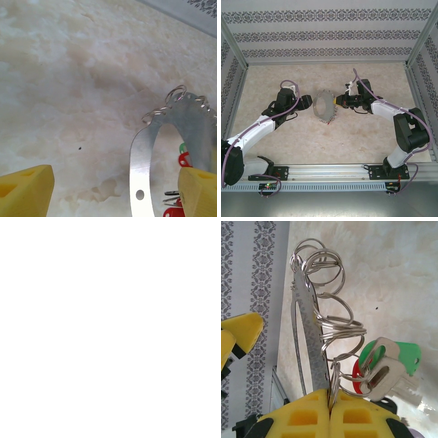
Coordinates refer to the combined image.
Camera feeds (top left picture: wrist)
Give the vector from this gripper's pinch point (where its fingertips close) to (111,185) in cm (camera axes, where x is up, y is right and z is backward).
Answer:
(-7.5, 0.0, -15.9)

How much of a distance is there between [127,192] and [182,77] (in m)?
0.305

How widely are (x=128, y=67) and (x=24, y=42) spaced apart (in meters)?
0.188

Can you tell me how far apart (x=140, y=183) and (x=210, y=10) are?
24.67 inches

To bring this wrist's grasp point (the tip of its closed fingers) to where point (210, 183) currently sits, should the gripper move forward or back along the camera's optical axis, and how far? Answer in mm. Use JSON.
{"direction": "back", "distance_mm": 23}

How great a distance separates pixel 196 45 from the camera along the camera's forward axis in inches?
20.68

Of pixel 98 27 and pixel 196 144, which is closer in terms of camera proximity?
pixel 196 144

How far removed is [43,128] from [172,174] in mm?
232

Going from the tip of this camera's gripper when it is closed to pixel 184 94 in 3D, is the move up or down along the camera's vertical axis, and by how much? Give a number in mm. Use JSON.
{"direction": "up", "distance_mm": 49}

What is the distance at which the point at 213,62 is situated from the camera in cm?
54.4

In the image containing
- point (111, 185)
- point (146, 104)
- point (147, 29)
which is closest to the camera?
point (111, 185)

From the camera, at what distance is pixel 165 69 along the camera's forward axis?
0.408 m

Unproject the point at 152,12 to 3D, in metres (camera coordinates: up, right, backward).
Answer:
(0.257, 0.119, -0.470)

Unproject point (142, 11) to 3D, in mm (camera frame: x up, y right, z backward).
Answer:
(247, 88, -448)

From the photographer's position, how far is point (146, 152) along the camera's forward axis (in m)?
0.155

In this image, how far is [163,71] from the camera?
403 mm

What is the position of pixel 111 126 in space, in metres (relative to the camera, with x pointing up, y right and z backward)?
(-0.029, 0.006, -0.287)

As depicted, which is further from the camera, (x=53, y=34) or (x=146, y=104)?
(x=146, y=104)

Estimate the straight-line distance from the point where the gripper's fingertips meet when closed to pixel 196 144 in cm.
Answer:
11.9

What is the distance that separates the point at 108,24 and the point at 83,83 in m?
0.158

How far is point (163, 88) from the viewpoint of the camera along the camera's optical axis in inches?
15.01

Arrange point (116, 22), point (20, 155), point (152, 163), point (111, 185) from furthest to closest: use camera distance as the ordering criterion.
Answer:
1. point (116, 22)
2. point (152, 163)
3. point (111, 185)
4. point (20, 155)

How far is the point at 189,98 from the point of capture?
0.179 meters

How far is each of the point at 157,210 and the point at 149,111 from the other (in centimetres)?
16.8

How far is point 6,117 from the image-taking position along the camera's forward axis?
0.220 m

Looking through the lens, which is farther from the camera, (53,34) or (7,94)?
(53,34)

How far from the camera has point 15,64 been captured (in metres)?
0.248
